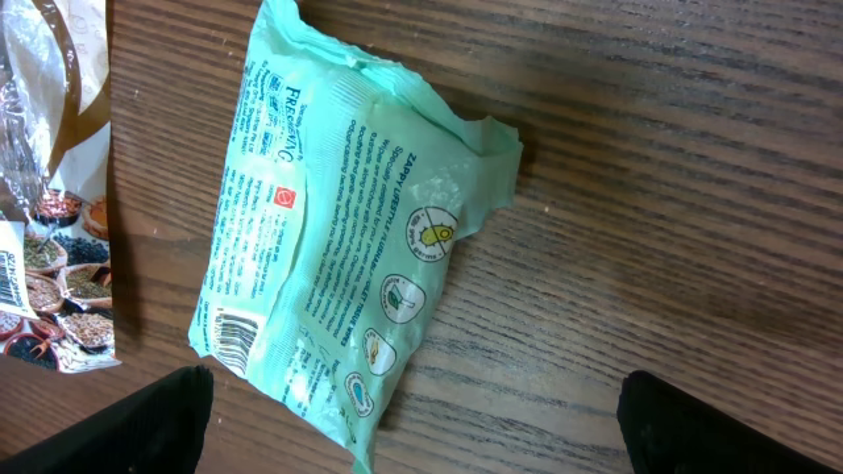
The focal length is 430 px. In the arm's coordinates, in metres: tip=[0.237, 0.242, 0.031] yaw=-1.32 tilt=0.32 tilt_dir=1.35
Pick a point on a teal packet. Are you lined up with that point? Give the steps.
Teal packet: at (366, 178)
Going straight down, the gripper lands at: (455, 314)
Gap right in the picture ≈ -0.014 m
Gap up in the picture ≈ 0.046 m
Picture right, in the arm's axes = (cos(yaw), sin(yaw)) = (cos(-1.32), sin(-1.32)) = (0.248, -0.969)
Picture up, in the arm's axes = (-sin(yaw), cos(yaw)) = (0.969, 0.248)
Move = gap right × picture right + gap up × picture up = -0.014 × (0.248, -0.969) + 0.046 × (0.969, 0.248) = (0.041, 0.025) m
Target = tip + move = (0.237, 0.242) + (0.041, 0.025) = (0.278, 0.267) m
Length of the move = √(0.041² + 0.025²) = 0.048 m
Lined up (within 0.02 m)? 0.048 ≥ 0.02, so no
